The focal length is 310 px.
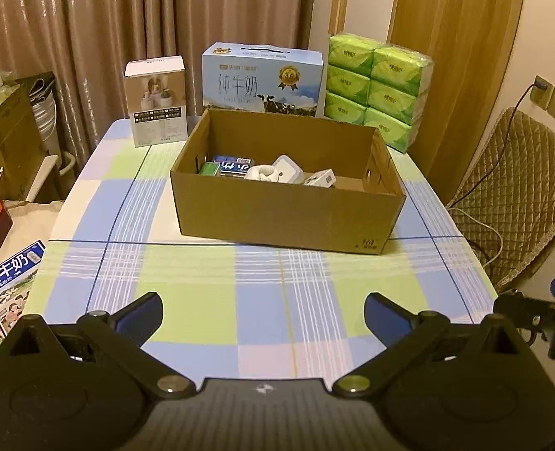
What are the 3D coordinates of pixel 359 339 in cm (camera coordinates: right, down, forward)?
(11.1, 15.3, 38.7)

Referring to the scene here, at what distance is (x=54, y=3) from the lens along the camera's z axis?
2.917 feet

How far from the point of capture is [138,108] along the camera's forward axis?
1.942 ft

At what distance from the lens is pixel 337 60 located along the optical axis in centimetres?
70.8

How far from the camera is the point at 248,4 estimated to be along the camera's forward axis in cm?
118.8

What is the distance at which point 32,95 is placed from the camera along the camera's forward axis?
100.0 cm

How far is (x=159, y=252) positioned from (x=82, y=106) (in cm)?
143.8

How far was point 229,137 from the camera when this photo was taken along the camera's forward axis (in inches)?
22.98

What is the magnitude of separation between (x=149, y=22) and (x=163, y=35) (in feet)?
0.331

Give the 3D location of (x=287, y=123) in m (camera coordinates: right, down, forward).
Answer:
(0.020, -0.191, 0.559)

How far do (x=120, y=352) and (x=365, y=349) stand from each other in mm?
369

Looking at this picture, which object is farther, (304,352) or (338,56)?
(338,56)

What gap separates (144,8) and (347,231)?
1410mm

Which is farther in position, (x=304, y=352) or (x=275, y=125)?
(x=275, y=125)

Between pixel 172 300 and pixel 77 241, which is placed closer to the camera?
pixel 172 300

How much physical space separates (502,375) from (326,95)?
0.851 m

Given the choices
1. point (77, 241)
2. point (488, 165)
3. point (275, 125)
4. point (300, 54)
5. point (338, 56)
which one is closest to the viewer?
point (77, 241)

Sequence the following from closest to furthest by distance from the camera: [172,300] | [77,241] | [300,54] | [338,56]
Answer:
[172,300] → [77,241] → [300,54] → [338,56]

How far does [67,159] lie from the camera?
1.458 m

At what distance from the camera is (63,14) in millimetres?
963

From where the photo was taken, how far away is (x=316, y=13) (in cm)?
117.4

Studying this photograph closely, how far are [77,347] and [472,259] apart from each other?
2.012 ft

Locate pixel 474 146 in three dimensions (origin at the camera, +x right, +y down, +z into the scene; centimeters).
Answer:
(75.3, -29.7, 97.4)
